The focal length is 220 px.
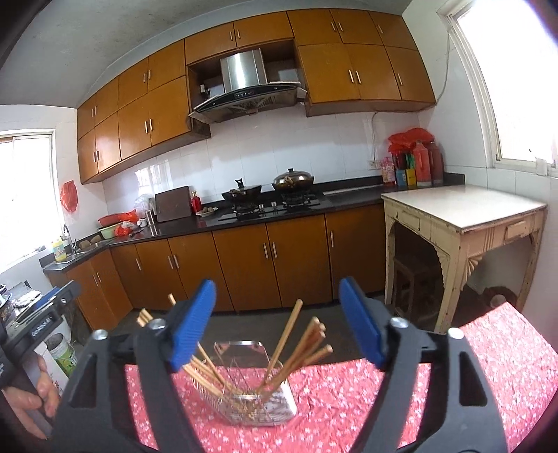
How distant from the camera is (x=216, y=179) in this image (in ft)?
5.993

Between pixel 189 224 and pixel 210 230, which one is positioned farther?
pixel 189 224

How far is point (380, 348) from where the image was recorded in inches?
2.59

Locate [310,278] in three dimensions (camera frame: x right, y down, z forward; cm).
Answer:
(21.7, 34.6, 140.6)

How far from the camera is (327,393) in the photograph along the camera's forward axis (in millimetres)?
305

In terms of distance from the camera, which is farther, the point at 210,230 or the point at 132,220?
the point at 132,220

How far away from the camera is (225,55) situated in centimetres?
123.5

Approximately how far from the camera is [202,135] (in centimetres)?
159.2

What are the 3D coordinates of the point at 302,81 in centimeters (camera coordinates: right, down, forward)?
(18.2, -111.6, 135.4)

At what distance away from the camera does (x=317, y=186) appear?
1.772 m

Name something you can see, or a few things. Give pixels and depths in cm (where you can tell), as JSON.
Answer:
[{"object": "worktop", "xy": [348, 400], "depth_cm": 27.7}, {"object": "wire holder", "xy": [243, 397]}]

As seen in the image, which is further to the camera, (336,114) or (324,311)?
(336,114)

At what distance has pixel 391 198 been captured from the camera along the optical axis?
105.9 cm

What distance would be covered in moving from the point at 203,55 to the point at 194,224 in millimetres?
1363

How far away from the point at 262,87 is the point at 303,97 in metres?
0.371

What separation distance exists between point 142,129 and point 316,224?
62.69 inches

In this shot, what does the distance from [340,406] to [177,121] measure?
180.7 centimetres

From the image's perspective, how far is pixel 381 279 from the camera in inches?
54.24
